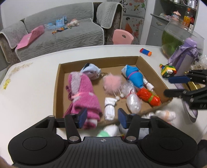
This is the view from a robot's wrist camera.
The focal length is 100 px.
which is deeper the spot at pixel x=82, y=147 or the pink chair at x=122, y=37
The pink chair at x=122, y=37
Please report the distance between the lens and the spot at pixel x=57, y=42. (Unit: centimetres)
Approximately 91.6 cm
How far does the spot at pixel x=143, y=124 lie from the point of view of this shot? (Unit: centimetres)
Approximately 9.1 cm
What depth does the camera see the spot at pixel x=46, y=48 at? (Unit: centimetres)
Approximately 91.7 cm
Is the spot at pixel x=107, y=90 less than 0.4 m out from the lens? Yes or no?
Yes
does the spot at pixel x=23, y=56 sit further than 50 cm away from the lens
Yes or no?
Yes
